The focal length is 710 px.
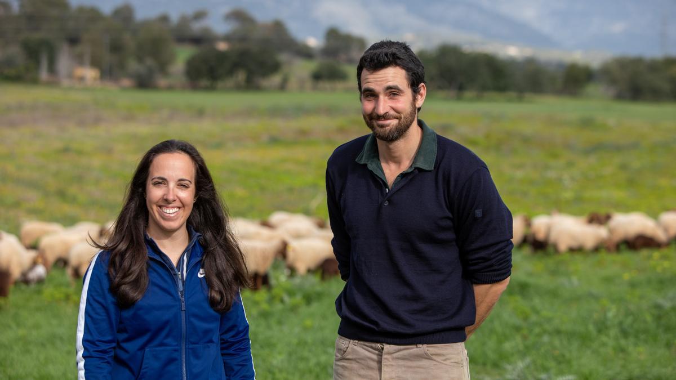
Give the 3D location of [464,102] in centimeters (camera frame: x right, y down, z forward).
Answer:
(1250, -863, 7056)

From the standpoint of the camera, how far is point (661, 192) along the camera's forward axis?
25016 mm

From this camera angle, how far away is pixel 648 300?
10508mm

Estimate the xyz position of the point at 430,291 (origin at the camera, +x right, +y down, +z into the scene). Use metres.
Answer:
(0.50, 0.55, 3.88)

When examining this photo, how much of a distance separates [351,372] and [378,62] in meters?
1.74

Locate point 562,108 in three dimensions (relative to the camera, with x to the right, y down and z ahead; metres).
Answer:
(20.17, -7.29, 64.12)

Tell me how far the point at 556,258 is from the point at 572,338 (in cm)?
577

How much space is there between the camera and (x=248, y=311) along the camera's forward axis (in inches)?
397

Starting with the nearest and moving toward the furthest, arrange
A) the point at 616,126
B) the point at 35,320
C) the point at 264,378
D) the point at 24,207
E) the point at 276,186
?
the point at 264,378, the point at 35,320, the point at 24,207, the point at 276,186, the point at 616,126

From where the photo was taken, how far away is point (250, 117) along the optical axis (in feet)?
158

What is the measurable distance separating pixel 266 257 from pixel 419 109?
7649 millimetres

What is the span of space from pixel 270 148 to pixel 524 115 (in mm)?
24318

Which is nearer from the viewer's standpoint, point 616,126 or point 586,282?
point 586,282

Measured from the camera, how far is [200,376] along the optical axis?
367 centimetres

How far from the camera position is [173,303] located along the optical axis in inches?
143

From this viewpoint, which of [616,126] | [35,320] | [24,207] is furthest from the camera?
[616,126]

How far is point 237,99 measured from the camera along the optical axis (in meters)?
66.5

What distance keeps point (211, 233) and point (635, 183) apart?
26.1 m

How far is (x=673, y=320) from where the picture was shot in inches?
367

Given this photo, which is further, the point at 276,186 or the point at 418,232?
the point at 276,186

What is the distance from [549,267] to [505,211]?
10.4 metres

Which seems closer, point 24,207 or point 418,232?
point 418,232

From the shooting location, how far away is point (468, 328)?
13.8 feet
